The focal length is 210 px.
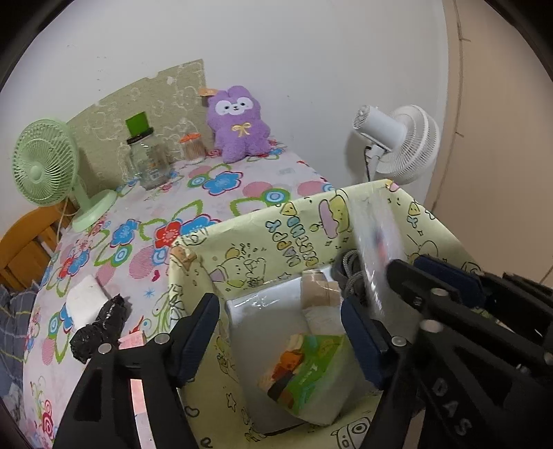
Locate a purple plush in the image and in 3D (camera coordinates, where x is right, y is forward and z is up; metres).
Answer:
(238, 127), at (-0.092, 0.438, 0.265)

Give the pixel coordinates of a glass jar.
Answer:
[147,162]

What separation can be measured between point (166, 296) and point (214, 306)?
162 millimetres

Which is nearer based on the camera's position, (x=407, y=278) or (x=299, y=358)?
(x=407, y=278)

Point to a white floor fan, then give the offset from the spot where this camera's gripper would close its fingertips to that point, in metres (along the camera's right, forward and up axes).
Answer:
[397,141], offset (0.364, 0.398, 0.341)

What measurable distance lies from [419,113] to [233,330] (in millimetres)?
721

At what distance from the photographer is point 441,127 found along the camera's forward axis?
2.455 feet

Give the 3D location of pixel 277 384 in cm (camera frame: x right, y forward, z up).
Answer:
(-0.1, 11.6, -9.4)

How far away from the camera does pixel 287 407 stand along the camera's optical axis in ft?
0.31

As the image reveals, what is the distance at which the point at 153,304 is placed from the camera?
22.1 centimetres

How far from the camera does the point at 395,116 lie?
54.2cm

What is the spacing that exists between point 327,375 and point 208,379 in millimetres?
64

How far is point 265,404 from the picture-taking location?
13.3 cm

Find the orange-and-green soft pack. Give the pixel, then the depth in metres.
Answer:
[304, 372], 0.108 metres

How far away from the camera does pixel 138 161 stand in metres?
0.39

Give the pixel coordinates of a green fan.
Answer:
(45, 169)

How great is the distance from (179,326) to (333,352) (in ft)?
0.27

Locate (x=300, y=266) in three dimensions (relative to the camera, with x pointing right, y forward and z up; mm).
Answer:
(21, 197, -23)

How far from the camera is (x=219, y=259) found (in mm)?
163

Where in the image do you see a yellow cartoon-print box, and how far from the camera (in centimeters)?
(262,238), 16.3 centimeters

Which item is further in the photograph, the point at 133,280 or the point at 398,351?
the point at 133,280

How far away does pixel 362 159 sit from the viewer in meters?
0.78

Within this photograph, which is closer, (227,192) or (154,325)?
(154,325)
